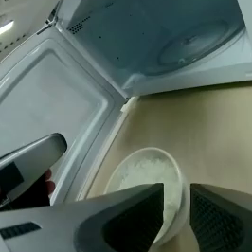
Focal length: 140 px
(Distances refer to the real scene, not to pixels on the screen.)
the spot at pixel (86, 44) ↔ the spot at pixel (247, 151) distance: 338 mm
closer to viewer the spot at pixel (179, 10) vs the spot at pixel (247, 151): the spot at pixel (247, 151)
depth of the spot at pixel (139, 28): 369 mm
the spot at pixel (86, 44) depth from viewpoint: 287 mm
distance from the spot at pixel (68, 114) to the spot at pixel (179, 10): 373 mm
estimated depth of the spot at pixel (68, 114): 291 mm
